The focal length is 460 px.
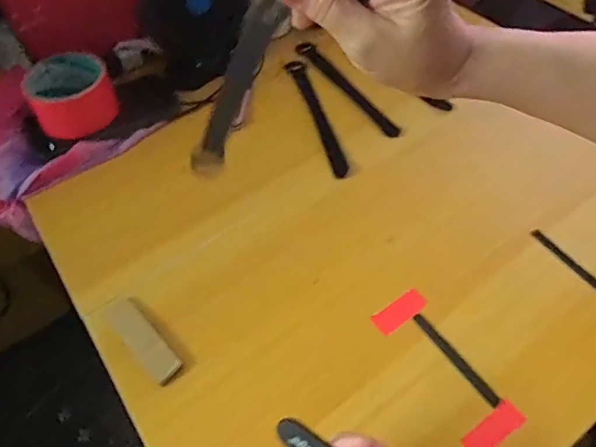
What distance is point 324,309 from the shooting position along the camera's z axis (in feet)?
1.31

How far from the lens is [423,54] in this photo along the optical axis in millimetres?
249

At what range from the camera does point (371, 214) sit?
0.45 m

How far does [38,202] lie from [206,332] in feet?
0.76

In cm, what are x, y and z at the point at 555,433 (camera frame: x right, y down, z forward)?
(18.1, 14.7, 33.2)

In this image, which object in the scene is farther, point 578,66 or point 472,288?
point 472,288

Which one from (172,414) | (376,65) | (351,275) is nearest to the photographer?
(376,65)

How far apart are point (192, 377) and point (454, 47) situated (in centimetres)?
29.3

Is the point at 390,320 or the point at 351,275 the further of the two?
the point at 351,275

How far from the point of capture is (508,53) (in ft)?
0.90

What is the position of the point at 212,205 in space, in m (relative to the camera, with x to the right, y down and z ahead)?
(-0.082, -0.018, 0.437)

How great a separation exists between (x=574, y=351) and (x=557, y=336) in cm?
1.5

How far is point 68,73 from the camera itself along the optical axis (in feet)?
1.66

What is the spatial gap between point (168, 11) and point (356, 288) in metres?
0.36

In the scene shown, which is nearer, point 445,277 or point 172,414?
point 172,414

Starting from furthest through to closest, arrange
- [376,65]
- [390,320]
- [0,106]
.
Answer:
[0,106] → [390,320] → [376,65]

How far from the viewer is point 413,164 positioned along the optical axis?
472mm

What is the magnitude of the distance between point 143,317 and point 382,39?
281 mm

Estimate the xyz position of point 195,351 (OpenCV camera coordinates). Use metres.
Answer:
(-0.083, 0.104, 0.369)

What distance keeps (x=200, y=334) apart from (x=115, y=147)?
241mm

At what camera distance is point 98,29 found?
519 mm

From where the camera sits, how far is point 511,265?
0.42 m

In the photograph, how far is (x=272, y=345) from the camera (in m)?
0.38
